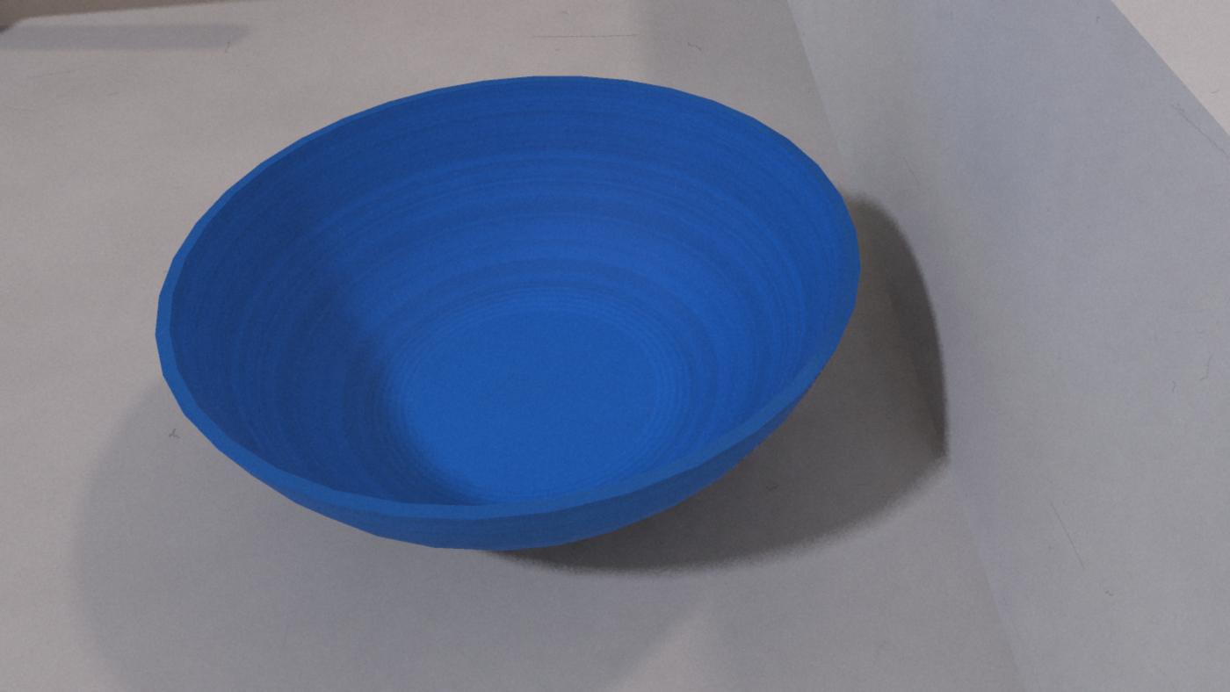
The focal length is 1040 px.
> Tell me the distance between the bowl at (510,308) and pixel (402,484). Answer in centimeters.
6.8
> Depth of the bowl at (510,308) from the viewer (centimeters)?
29.3
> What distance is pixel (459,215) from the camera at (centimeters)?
29.9
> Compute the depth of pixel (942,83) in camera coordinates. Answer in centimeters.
23.6
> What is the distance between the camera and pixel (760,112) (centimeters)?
37.2
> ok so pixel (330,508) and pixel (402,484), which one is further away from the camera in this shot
pixel (402,484)
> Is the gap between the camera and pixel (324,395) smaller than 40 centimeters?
Yep
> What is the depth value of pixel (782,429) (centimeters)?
26.0
